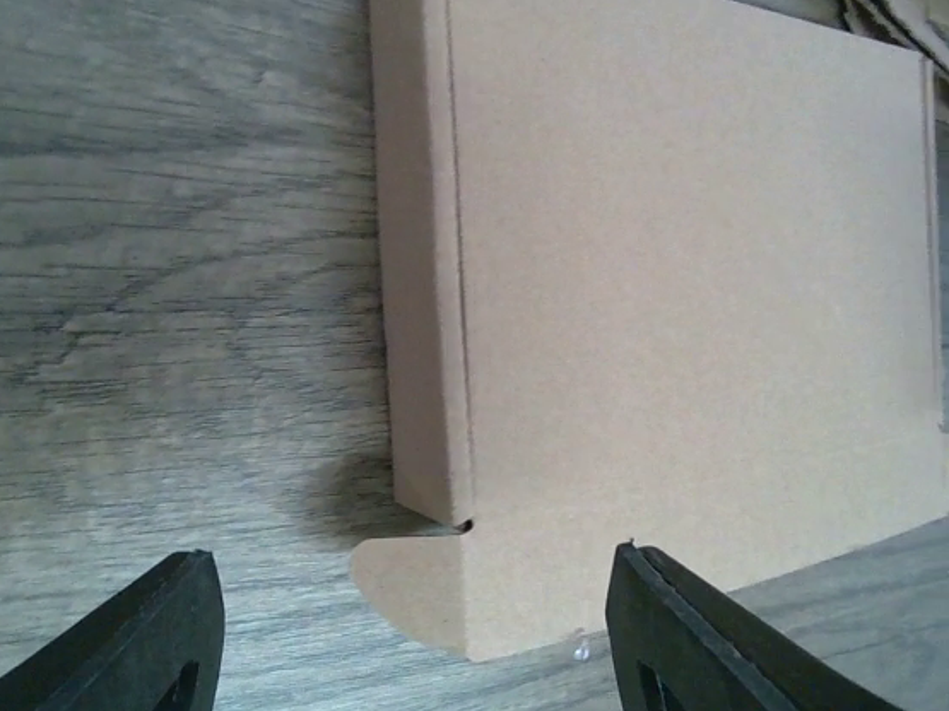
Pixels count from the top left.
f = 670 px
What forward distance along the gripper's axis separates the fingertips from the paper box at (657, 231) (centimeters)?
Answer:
Approximately 9.2 cm.
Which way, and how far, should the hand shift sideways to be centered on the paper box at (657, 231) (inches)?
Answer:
It's 2.4 in right.
